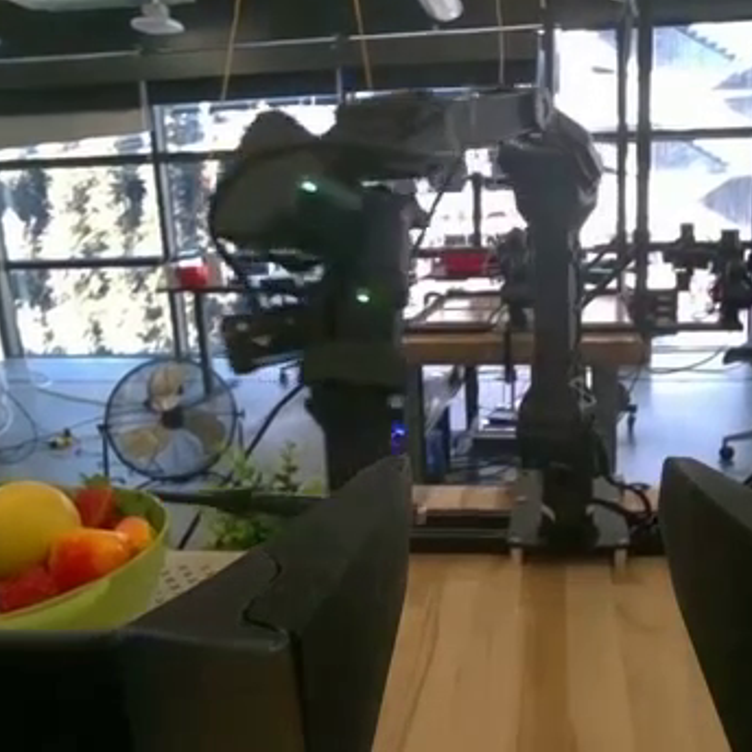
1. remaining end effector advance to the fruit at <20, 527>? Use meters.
I'd say 0.168 meters.
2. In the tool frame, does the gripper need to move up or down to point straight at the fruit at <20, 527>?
It's down in the gripper's frame.
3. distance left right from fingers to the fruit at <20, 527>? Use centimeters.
Looks like 21.4 centimeters left.
